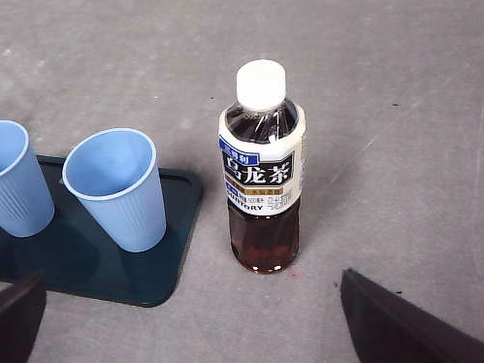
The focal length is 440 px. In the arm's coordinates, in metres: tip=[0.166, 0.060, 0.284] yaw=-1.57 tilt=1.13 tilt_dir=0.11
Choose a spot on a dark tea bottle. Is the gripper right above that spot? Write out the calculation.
Dark tea bottle: at (263, 167)
Spot straight below the gripper: below the image
Error right in the image ≈ 0.025 m
Error up in the image ≈ 0.141 m
Image right, in the arm's axes = (cos(yaw), sin(yaw)) = (cos(-1.57), sin(-1.57)) = (0.001, -1.000)
Image up, in the arm's axes = (-sin(yaw), cos(yaw)) = (1.000, 0.001)
Move = error right × image right + error up × image up = 0.025 × (0.001, -1.000) + 0.141 × (1.000, 0.001) = (0.141, -0.025) m
Goal = tip + move = (0.166, 0.060) + (0.141, -0.025) = (0.307, 0.035) m
Distance to move = √(0.141² + (-0.025)²) = 0.143 m
Lined up (within 0.02 m)? 0.143 ≥ 0.02, so no
